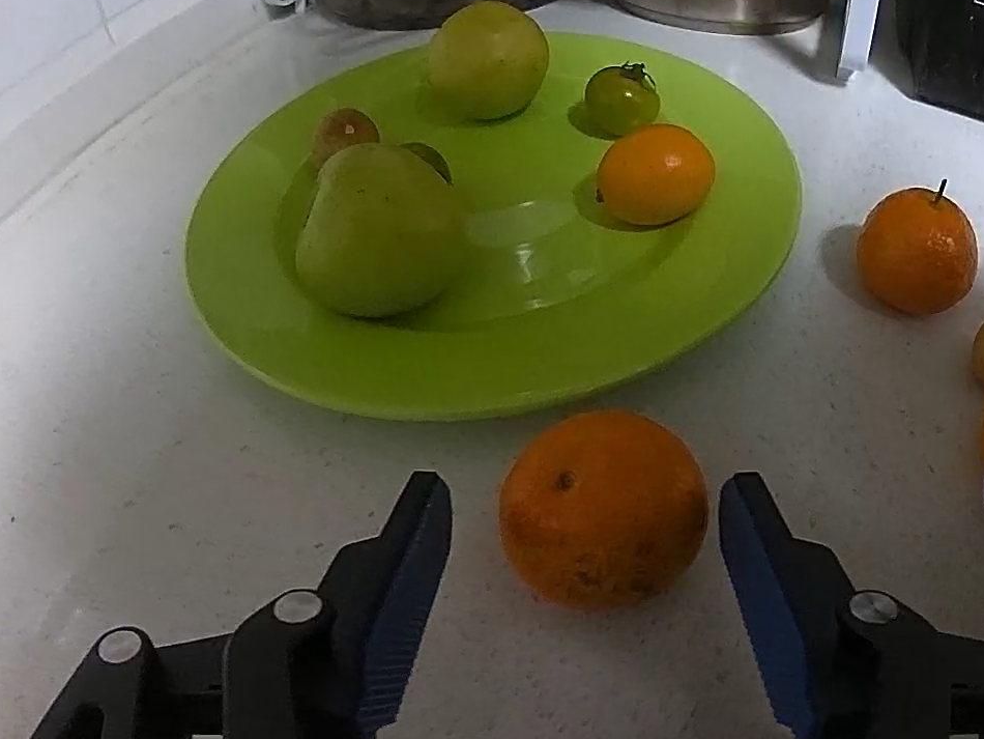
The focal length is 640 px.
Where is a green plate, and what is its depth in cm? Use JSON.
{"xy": [571, 300], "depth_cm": 18.7}
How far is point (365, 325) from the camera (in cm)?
17.3
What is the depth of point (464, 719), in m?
0.114
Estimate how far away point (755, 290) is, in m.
0.172
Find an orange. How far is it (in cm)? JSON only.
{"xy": [605, 496], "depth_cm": 11.4}
